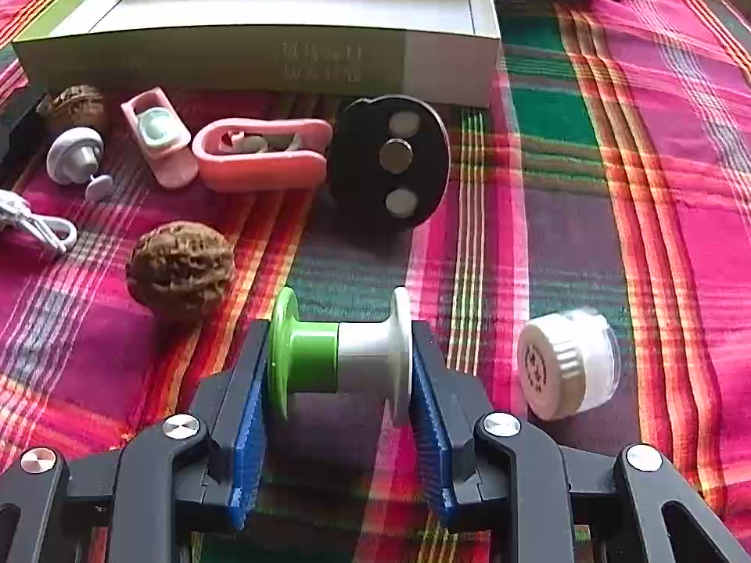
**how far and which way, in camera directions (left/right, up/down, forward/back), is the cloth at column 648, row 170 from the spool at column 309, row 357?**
0.137 m right, 0.049 m up, 0.070 m forward

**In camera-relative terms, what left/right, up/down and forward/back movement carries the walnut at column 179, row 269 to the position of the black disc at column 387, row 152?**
0.058 m right, 0.034 m up, 0.023 m forward

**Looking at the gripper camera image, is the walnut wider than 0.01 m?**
yep

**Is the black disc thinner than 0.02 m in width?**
nope

